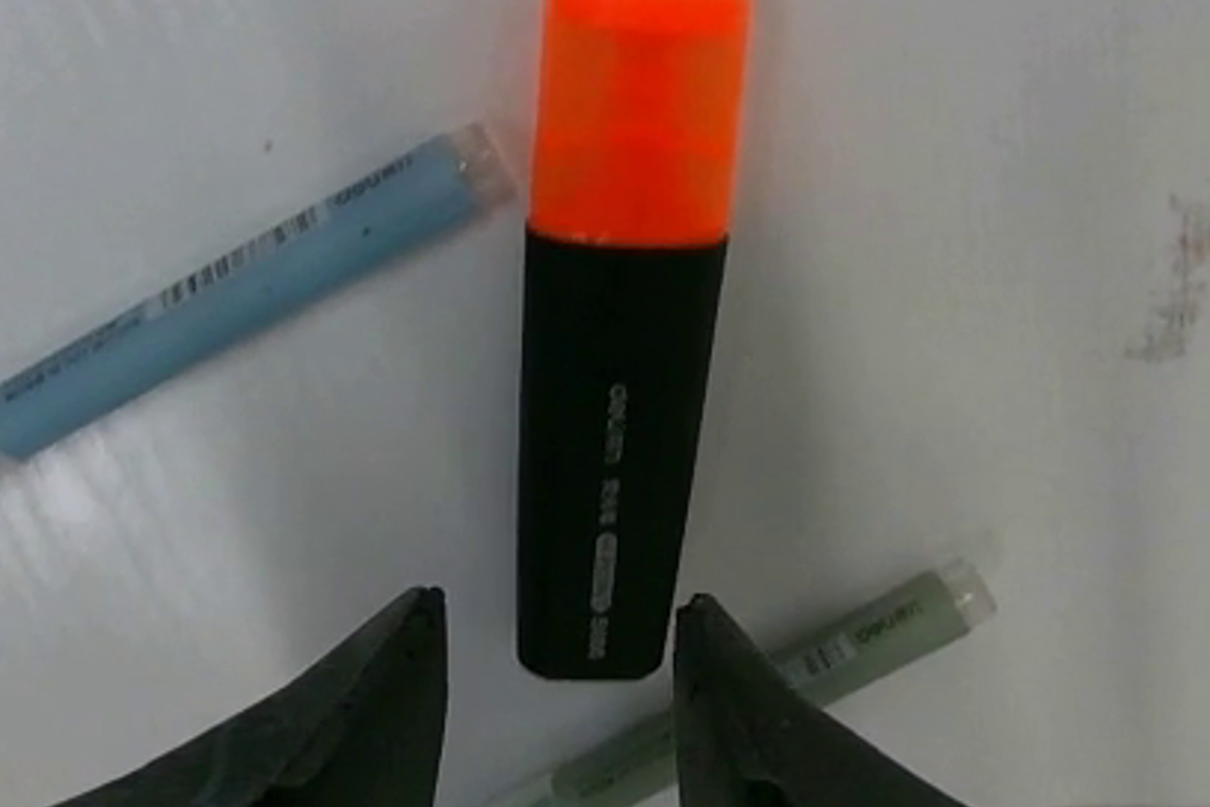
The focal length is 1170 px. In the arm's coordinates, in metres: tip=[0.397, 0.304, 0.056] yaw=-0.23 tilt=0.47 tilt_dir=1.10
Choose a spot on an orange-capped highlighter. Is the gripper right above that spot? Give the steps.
Orange-capped highlighter: at (645, 51)
Spot straight below the gripper: (541, 523)
Gap right in the picture ≈ 0.014 m
Gap up in the picture ≈ 0.067 m
Picture right, in the arm's axes = (cos(yaw), sin(yaw)) = (cos(-0.23), sin(-0.23)) = (0.974, -0.228)
Picture up, in the arm's axes = (-sin(yaw), cos(yaw)) = (0.228, 0.974)
Move = gap right · picture right + gap up · picture up = 0.014 · (0.974, -0.228) + 0.067 · (0.228, 0.974) = (0.029, 0.062) m
Target = tip + move = (0.397, 0.304) + (0.029, 0.062) = (0.426, 0.366) m
Distance to move = √(0.029² + 0.062²) = 0.068 m
Lined up (within 0.02 m)? 0.068 ≥ 0.02, so no
